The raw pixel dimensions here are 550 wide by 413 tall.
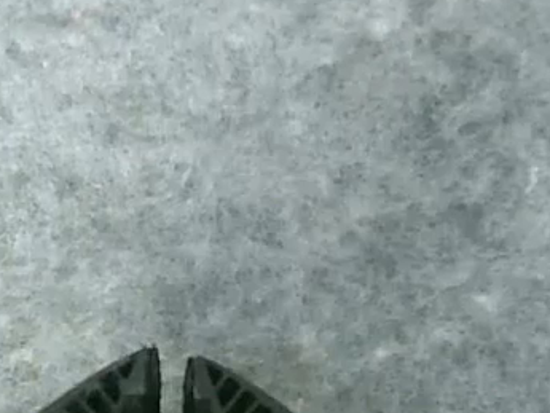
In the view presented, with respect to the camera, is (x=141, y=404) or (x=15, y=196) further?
(x=15, y=196)

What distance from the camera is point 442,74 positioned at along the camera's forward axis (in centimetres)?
14.4

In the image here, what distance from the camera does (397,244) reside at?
13.8cm

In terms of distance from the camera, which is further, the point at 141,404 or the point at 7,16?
the point at 7,16

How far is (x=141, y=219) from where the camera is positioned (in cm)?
13.9

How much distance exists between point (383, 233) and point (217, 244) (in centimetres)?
3.2

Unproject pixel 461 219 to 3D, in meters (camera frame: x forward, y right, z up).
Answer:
(0.139, 0.035, -0.003)

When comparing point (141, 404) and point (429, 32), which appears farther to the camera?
point (429, 32)

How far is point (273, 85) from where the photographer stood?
14.4 centimetres

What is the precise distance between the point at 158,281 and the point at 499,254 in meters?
0.065

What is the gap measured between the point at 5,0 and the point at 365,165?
0.081m

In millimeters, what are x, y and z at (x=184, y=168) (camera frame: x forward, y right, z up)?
(141, -18, 8)

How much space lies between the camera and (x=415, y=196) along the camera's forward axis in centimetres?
14.0

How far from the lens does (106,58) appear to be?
0.478ft

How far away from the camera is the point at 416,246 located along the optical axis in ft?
0.452

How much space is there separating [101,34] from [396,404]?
93mm

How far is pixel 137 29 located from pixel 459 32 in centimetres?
6.3

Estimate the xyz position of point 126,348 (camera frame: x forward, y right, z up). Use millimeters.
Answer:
(135, -28, -27)

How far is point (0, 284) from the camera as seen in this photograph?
13.7cm

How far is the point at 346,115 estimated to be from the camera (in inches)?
5.62

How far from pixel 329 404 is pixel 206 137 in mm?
57
